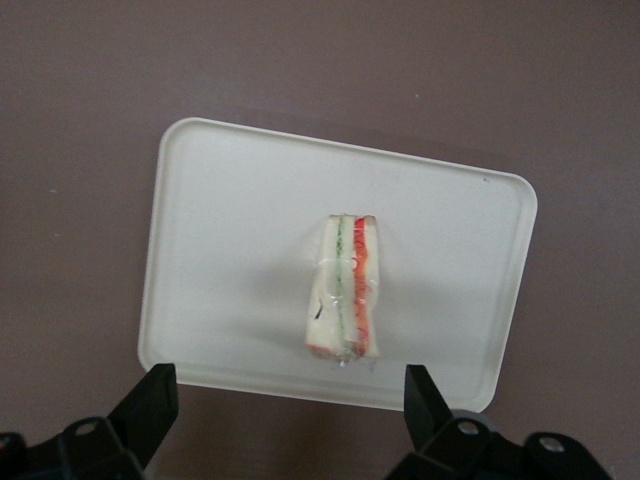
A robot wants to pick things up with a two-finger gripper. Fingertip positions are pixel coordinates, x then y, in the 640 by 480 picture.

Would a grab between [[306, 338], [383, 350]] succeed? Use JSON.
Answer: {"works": true}

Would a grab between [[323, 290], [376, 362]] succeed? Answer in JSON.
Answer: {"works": true}

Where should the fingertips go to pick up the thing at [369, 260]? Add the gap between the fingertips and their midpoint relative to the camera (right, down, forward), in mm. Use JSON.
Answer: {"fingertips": [[299, 346], [393, 318]], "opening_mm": 87, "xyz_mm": [21, 77, 344]}

